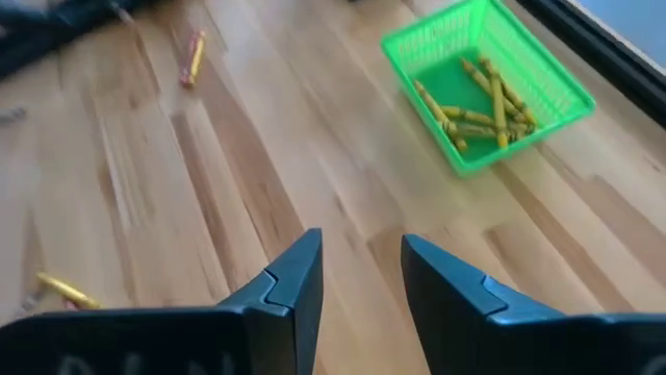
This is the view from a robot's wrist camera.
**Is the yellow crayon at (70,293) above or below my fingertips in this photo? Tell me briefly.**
In the photo, the yellow crayon at (70,293) is below the fingertips.

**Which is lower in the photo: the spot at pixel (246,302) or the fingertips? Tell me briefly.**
The spot at pixel (246,302) is lower in the photo.

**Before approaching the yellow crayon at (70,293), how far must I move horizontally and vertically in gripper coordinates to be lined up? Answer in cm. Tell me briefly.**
Move the gripper 28.3 cm left and 16.2 cm down.

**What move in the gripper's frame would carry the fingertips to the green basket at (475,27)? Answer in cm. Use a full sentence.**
Move the gripper 12.2 cm right, 8.7 cm up and 27.0 cm forward.

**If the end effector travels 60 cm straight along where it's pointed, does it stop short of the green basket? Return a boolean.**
False

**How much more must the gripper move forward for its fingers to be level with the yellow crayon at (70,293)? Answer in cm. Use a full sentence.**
Along the tool axis, the yellow crayon at (70,293) sits beyond the tool tip by 18.2 cm.

